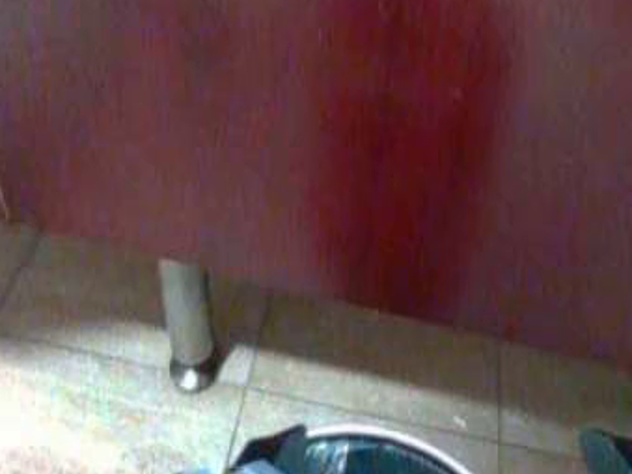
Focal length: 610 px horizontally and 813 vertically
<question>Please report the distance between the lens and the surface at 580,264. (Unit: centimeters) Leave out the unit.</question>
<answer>45.9</answer>
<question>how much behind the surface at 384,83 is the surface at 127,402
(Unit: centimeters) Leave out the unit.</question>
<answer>32.1</answer>
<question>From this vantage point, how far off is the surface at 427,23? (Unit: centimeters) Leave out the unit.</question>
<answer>38.1</answer>
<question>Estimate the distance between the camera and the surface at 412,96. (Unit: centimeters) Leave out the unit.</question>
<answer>41.2</answer>
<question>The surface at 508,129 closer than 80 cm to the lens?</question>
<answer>yes</answer>
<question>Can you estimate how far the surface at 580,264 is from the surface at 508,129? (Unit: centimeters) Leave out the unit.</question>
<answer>11.7</answer>
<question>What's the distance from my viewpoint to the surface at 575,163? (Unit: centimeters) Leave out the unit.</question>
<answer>41.1</answer>
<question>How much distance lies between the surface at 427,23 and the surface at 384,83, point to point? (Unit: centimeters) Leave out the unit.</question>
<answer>4.5</answer>
